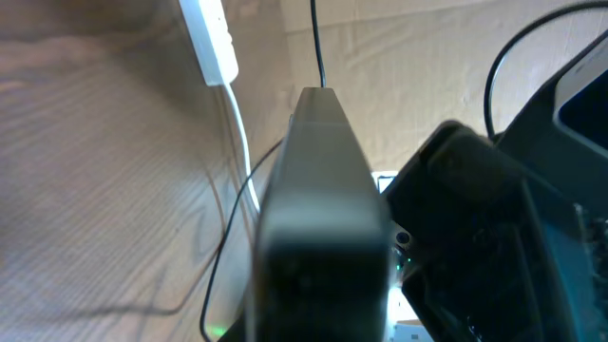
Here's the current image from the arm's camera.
<question>Is the surface at x=542, y=143 farther from the camera than the surface at x=218, y=223, or is it the other way around?</question>
<answer>the surface at x=218, y=223</answer>
<question>From the camera, how far is the surface at x=34, y=201?</question>
<answer>approx. 7.1 inches</answer>
<question>How long would a straight line from the surface at x=542, y=143 to the surface at x=88, y=122 be?</question>
<answer>approx. 10.5 inches</answer>
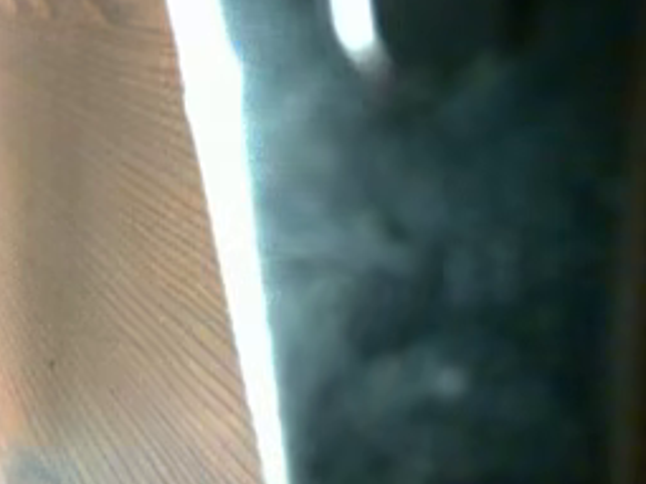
<question>Is the surface at x=133, y=221 farther from the camera than the surface at x=262, y=472, or is it the other way around?</question>
<answer>the surface at x=133, y=221</answer>
<question>From the camera, how far is the surface at x=127, y=46?</question>
<answer>approx. 10.8 inches</answer>
<question>How long would a straight line from the surface at x=262, y=472 to the surface at x=127, y=46 be?</question>
<answer>approx. 5.9 inches</answer>
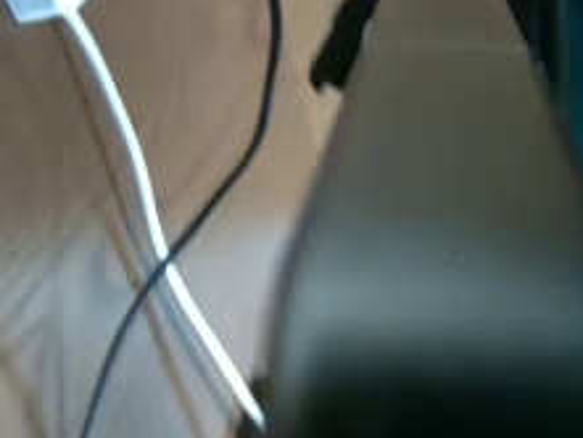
<question>Is the surface at x=149, y=399 farther from the camera than the surface at x=220, y=341, or is it the other way around?</question>
<answer>the surface at x=220, y=341</answer>
<question>From the camera, how far is the surface at x=51, y=339?</question>
<answer>approx. 16.7 inches</answer>
<question>How long would a straight line from the surface at x=220, y=341 to the surface at x=138, y=56 be?</question>
<answer>approx. 8.0 inches</answer>
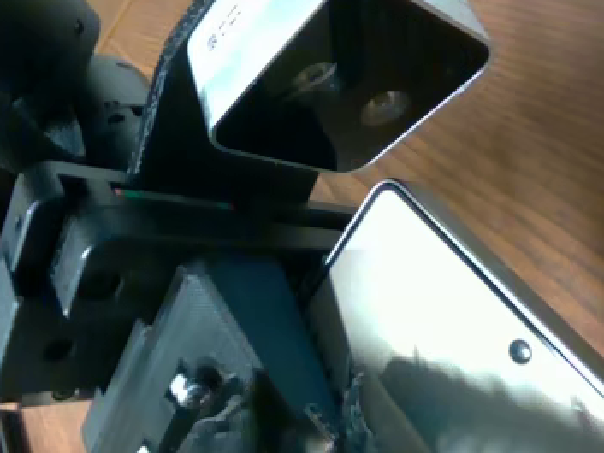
<question>From the camera, how far is the surface at x=168, y=245?</question>
<answer>approx. 4.1 inches</answer>
<question>How long would a straight line from the surface at x=84, y=163 to the surface at x=233, y=274 be?</question>
<answer>approx. 2.7 inches</answer>
